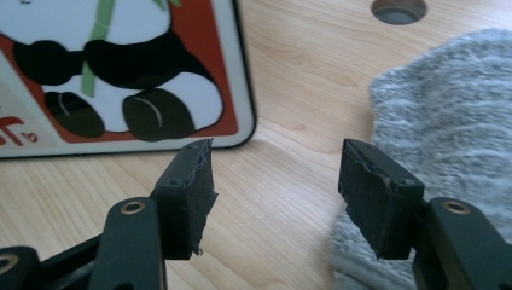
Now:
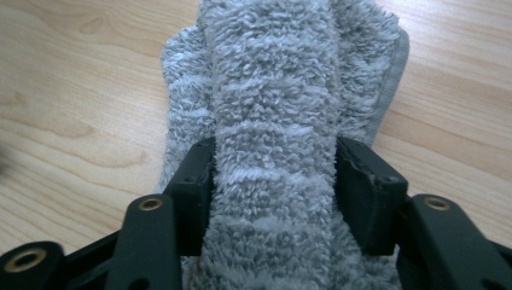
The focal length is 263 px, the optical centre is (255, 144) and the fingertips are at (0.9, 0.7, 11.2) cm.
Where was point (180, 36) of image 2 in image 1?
[388, 73]
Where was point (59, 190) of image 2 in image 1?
[286, 160]
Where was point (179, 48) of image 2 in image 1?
[388, 81]
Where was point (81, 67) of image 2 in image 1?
[293, 85]
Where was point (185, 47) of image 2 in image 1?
[392, 81]
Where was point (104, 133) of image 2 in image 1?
[313, 130]
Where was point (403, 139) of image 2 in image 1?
out of view
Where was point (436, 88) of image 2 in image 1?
out of view
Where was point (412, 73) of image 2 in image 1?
out of view
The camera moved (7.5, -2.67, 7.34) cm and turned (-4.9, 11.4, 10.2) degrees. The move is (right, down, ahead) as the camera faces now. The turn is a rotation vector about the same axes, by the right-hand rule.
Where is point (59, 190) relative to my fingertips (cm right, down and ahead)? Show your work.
Same point in image 1: (286, 160)
Lens distortion: small
Without the rotation = (286, 160) rotated by (4.9, -11.4, -10.2) degrees = (234, 136)
Parallax in x = 234 − 59 = 175 px
Pixels from centre = 234 − 255 = -21 px
Depth = (focal length × move right − pixels from centre × move ahead) / parallax = (263 × 7.5 − (-21) × 7.34) / 175 = (1972.5 − (-154.14)) / 175 = 2126.64 / 175 = 12.2 cm
Right of the camera = (x − centre x) × depth / focal length = (59 − 255) × 12.2 / 263 = -9.1 cm
Down from the camera = (y − centre y) × depth / focal length = (190 − 144) × 12.2 / 263 = 2.1 cm
Offset = (right, down, depth) − fingertips = (-9.1, 2.1, 12.2) − (0.9, 0.7, 11.2) = (-10.0, 1.4, 1.0) cm
Would closing now pinch that exact spot? no
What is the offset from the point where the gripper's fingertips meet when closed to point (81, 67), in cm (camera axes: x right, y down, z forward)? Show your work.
Same point in image 1: (293, 85)
Lens distortion: small
Without the rotation = (293, 85) rotated by (4.9, -11.4, -10.2) degrees = (228, 60)
Parallax in x = 228 − 81 = 147 px
Pixels from centre = 228 − 255 = -27 px
Depth = (focal length × move right − pixels from centre × move ahead) / parallax = (263 × 7.5 − (-27) × 7.34) / 147 = (1972.5 − (-198.18)) / 147 = 2170.68 / 147 = 14.8 cm
Right of the camera = (x − centre x) × depth / focal length = (81 − 255) × 14.8 / 263 = -9.8 cm
Down from the camera = (y − centre y) × depth / focal length = (67 − 144) × 14.8 / 263 = -4.3 cm
Offset = (right, down, depth) − fingertips = (-9.8, -4.3, 14.8) − (0.9, 0.7, 11.2) = (-10.7, -5.0, 3.6) cm
Would closing now pinch that exact spot? no
